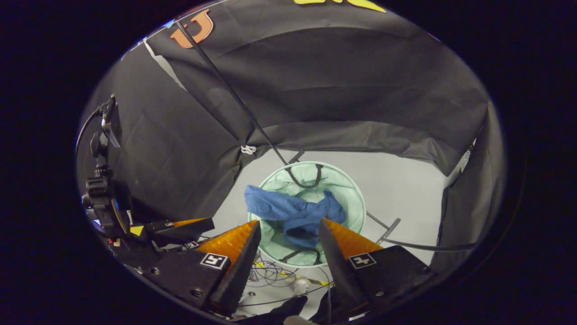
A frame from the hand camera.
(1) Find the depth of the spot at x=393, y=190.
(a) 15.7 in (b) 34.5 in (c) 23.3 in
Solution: (c)
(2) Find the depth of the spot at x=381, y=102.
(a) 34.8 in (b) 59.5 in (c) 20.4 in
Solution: (c)
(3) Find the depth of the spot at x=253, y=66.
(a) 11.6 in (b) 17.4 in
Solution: (b)
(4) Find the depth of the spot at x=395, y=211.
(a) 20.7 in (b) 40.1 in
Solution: (a)
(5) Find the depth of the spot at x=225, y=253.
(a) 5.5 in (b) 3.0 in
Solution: (b)
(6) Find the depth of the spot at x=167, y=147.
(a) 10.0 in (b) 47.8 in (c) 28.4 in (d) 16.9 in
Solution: (c)
